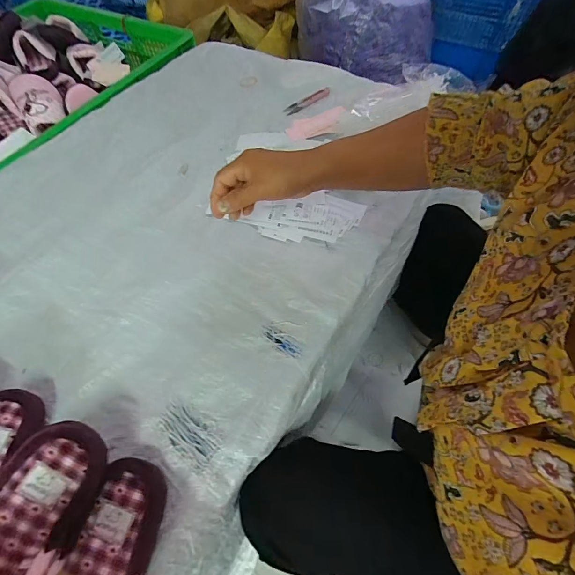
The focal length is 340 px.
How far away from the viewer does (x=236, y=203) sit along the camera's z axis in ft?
1.27

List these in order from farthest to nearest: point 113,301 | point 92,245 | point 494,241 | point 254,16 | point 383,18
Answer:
point 254,16 → point 383,18 → point 92,245 → point 113,301 → point 494,241

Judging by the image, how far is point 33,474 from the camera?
29.9 centimetres

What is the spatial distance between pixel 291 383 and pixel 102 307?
0.896ft

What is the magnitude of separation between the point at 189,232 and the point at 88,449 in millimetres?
305

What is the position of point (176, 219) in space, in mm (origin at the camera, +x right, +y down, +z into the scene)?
(-177, -109, 517)

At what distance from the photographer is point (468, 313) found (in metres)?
0.32

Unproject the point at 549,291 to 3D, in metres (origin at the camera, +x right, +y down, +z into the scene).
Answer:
(0.172, 0.002, 0.230)

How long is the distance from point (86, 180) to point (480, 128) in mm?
595

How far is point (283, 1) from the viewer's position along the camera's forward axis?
1.18m

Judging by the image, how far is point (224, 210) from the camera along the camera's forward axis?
1.288 feet

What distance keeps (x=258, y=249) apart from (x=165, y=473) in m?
0.29

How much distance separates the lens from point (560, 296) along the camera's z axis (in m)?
0.22

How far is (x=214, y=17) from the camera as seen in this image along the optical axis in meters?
1.13

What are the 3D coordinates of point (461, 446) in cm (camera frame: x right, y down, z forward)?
(12.8, 11.7, 26.7)

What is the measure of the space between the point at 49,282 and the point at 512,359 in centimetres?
54.4

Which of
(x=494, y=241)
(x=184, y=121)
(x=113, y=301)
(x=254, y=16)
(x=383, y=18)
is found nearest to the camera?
(x=494, y=241)

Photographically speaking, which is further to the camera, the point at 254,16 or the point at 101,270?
the point at 254,16

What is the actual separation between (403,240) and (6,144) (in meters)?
0.86

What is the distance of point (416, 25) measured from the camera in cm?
98.0

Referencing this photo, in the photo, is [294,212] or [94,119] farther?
[94,119]

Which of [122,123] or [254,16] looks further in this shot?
[254,16]

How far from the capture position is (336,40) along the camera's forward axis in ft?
3.22
